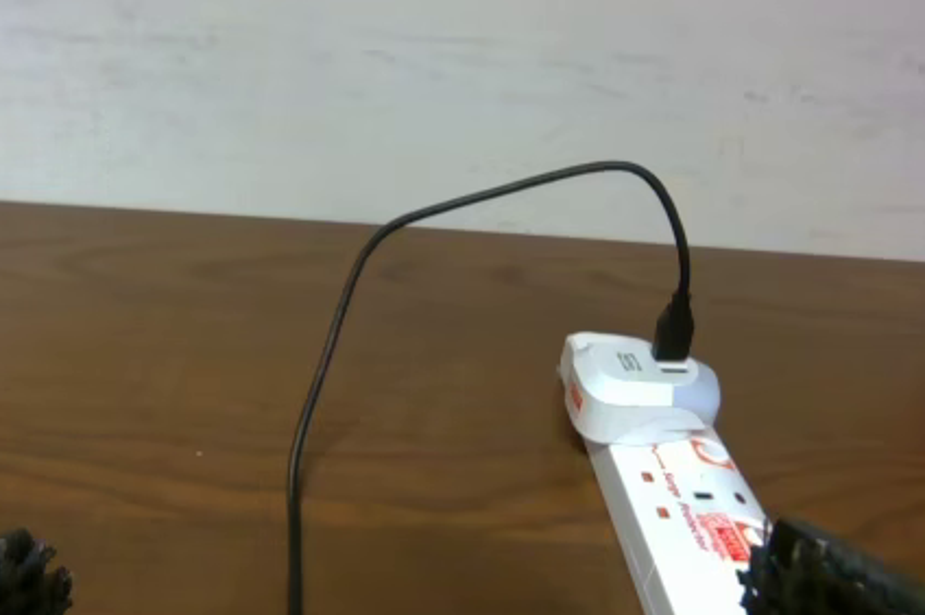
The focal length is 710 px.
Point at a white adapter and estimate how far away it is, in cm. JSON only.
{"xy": [640, 402], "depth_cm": 32.8}
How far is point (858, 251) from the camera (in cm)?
62.5
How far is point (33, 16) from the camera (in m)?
0.535
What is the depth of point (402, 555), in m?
0.301
